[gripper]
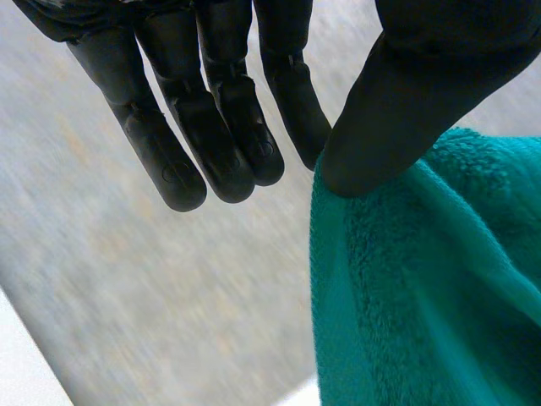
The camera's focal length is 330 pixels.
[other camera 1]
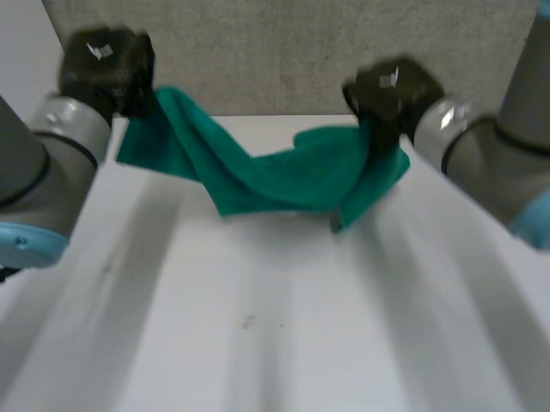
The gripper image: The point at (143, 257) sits five hundred ninety-six millimetres from the camera.
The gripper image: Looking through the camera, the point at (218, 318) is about six hundred six millimetres away.
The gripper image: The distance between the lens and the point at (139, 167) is six hundred four millimetres.
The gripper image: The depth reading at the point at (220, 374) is five hundred ninety-nine millimetres.
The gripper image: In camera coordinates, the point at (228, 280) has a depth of six hundred thirteen millimetres.
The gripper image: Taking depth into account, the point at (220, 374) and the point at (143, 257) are two hundred fifty-three millimetres apart.
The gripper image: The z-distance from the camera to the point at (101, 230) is five hundred eighty-nine millimetres.
